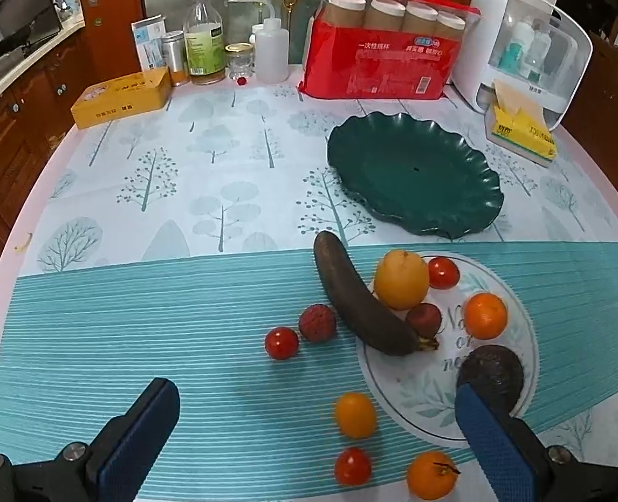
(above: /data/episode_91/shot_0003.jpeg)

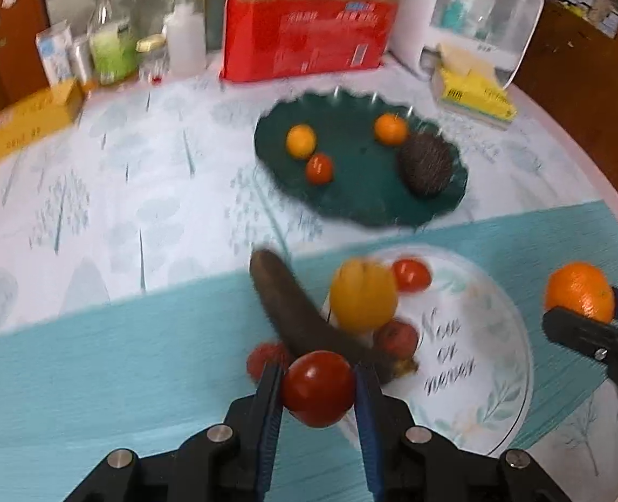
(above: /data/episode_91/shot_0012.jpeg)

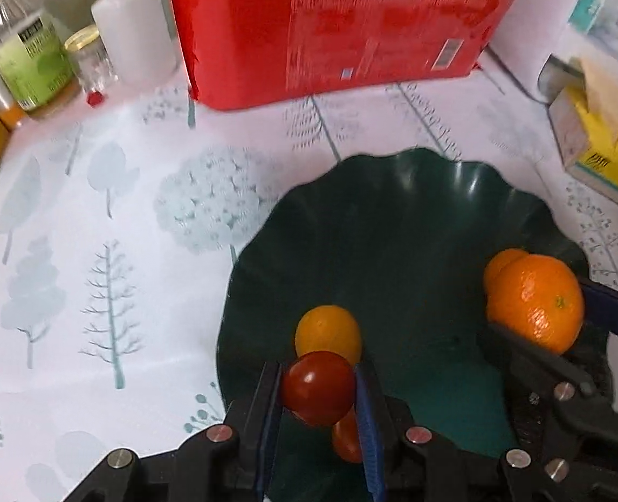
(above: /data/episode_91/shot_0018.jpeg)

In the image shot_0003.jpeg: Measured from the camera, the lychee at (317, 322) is 26.4 cm away.
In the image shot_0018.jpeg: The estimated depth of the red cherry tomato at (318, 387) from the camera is 10.2 cm.
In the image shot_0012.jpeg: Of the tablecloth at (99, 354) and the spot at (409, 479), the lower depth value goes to the spot at (409, 479).
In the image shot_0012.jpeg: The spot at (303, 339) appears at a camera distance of 21.3 cm.
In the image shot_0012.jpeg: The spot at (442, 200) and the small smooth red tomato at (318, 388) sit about 28.3 cm from each other.
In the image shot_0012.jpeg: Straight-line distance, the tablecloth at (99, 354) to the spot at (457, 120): 55.6 cm.
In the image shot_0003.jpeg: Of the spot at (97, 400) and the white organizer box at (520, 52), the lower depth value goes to the spot at (97, 400).
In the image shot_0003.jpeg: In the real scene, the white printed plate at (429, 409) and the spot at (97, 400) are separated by 29.4 cm, point to point.
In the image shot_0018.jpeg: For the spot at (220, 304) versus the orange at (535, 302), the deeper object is the spot at (220, 304).
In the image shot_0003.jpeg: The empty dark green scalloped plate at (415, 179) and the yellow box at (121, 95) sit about 50.2 cm from each other.
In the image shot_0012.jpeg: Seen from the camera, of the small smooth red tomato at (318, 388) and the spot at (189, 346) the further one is the spot at (189, 346).
